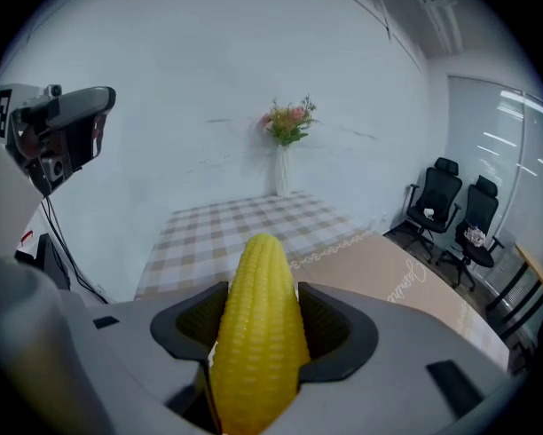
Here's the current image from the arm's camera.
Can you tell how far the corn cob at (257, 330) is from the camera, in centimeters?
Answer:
About 6.3cm from the camera.
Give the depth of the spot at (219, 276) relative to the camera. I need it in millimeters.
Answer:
Depth: 230mm.
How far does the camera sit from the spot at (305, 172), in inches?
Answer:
About 24.1in from the camera.
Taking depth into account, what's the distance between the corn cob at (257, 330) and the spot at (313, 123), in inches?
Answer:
That's roughly 27.2in.
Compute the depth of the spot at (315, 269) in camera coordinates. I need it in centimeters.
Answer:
24.8cm, roughly.
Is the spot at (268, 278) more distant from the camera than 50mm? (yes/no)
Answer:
Yes.
